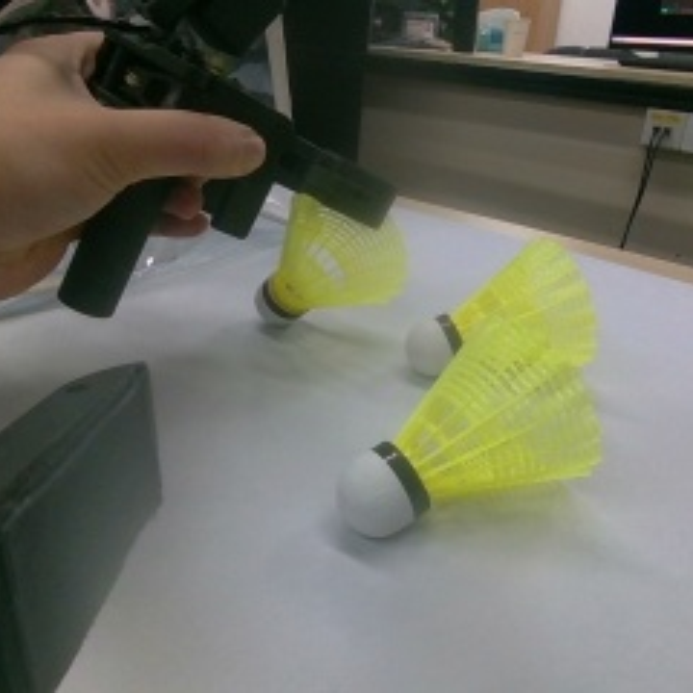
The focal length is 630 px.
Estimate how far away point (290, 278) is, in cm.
31.0
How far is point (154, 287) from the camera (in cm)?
37.1
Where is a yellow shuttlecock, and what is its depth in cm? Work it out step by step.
Position in the image: (342, 267)
Opposite edges: (281, 257), (397, 292)
Size in pixels = √((397 - 281)² + (292 - 257)²) = 121 px
Real size ≈ 6.0 cm
Depth = focal length · real size / size in pixels = 630 · 6.0 / 121 = 31.2 cm
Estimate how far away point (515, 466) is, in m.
0.20
